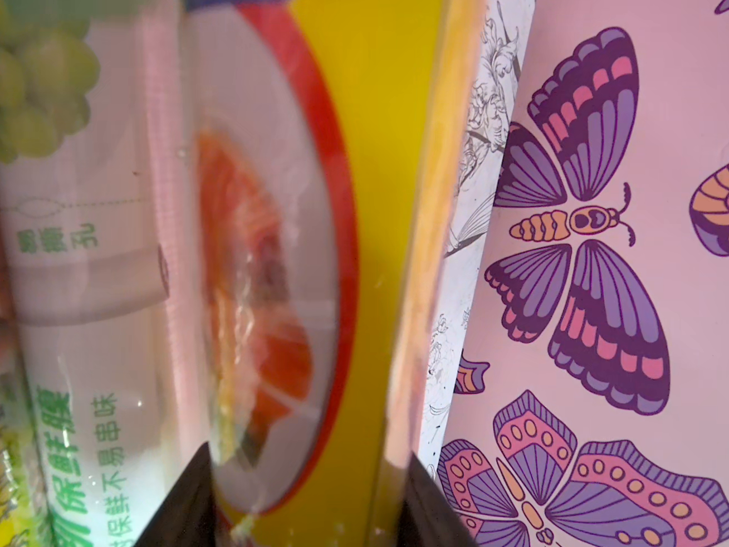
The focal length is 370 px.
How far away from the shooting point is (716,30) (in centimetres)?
32.2

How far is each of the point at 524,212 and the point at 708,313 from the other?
152mm

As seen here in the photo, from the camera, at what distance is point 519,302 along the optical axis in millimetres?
418

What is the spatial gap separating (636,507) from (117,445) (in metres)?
0.436

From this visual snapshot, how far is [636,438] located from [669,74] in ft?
0.939

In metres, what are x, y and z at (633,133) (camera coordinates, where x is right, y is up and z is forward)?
(0.226, 0.114, 0.355)

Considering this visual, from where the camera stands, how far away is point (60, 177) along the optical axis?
2.55 inches

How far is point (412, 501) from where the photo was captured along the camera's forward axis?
0.263 ft

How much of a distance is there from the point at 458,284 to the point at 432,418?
0.404 ft

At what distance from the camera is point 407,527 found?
0.255ft

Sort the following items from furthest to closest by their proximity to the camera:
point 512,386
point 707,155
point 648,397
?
1. point 512,386
2. point 648,397
3. point 707,155

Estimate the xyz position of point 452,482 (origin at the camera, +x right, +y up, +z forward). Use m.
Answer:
(0.097, -0.225, 0.469)

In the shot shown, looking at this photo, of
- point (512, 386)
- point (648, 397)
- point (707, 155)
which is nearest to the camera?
point (707, 155)

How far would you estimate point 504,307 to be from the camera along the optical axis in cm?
42.6

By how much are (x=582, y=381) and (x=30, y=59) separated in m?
0.440

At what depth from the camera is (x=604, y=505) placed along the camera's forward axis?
15.30 inches

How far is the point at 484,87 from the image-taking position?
0.983 feet

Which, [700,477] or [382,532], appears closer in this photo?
[382,532]

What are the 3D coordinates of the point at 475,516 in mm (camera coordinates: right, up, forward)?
(118, -252, 456)

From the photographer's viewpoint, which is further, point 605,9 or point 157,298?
point 605,9

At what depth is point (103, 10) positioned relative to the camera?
2.48 inches

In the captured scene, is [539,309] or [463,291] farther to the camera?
[539,309]

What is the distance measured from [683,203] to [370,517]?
38.1 cm
